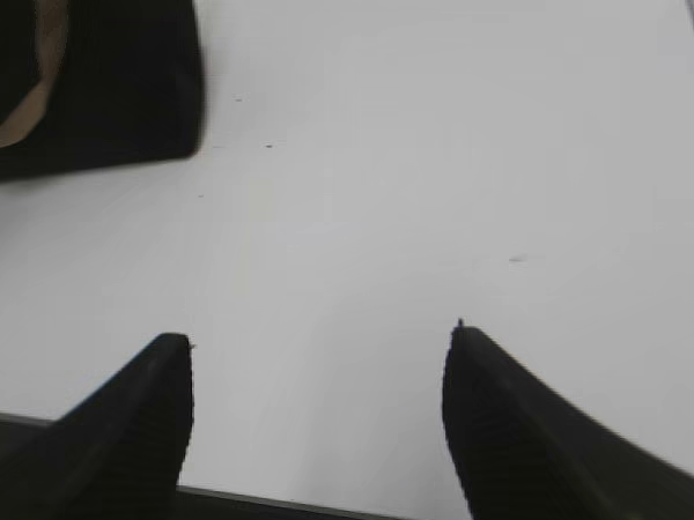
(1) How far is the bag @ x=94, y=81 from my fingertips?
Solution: Distance is 37.2 cm.
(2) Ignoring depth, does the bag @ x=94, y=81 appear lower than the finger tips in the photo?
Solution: No.
